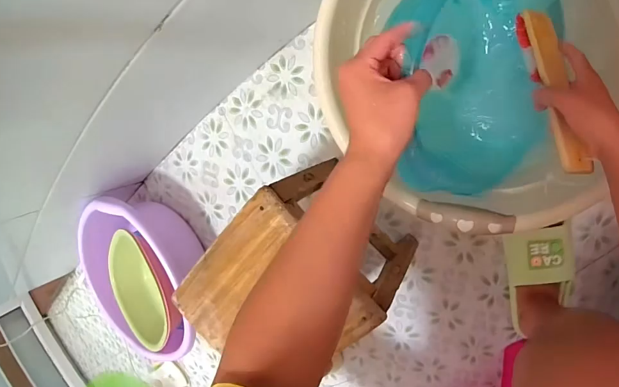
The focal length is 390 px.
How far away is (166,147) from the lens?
811mm

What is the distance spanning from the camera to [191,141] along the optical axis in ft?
2.582

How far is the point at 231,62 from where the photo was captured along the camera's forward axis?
706 millimetres

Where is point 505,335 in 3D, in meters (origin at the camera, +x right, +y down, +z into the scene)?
(0.331, 0.272, 0.619)

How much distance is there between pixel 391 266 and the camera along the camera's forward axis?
0.521 metres

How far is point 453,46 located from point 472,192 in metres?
0.213

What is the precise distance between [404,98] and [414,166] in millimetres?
96

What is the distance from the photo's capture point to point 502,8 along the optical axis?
439 mm

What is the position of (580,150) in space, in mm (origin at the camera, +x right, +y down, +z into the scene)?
(259, -38, 314)

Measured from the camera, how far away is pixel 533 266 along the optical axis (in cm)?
49.4

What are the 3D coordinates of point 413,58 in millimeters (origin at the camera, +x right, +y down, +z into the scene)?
(89, -119, 324)

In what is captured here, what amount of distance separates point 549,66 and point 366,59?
21.7 centimetres

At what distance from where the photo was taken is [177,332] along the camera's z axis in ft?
2.403

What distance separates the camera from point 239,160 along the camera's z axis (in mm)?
749

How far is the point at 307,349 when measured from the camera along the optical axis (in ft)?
0.932
